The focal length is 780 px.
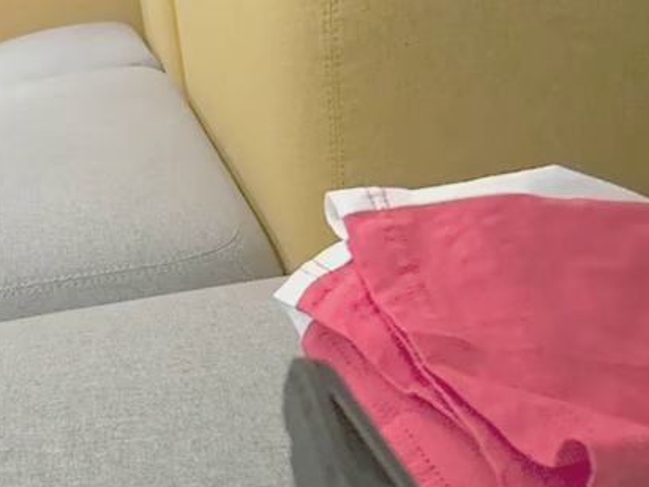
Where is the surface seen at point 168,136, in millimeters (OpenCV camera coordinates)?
(-192, -133, 966)

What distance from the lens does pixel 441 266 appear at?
0.871 feet

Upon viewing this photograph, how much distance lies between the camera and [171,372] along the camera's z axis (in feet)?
1.200

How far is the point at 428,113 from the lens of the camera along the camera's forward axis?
59.7 cm

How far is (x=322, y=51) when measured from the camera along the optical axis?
1.931ft

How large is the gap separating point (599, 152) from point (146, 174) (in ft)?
1.340

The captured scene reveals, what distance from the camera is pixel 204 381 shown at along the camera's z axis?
358 millimetres

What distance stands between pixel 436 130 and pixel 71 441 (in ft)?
1.243

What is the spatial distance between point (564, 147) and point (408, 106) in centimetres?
11.9

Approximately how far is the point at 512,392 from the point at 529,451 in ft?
0.063

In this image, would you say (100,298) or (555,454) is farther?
(100,298)

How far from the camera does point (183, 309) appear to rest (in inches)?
17.66

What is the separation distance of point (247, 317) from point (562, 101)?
30.3 cm

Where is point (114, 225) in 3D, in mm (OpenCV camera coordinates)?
(-187, -18, 688)

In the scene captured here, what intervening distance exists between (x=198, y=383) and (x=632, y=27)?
41.6 centimetres

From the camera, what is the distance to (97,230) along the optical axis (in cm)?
67.7

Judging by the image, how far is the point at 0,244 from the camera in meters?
0.655

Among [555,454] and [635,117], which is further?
[635,117]

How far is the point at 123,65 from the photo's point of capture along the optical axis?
172.7 centimetres

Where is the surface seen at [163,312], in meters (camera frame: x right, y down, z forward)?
(-0.093, 0.040, 0.453)
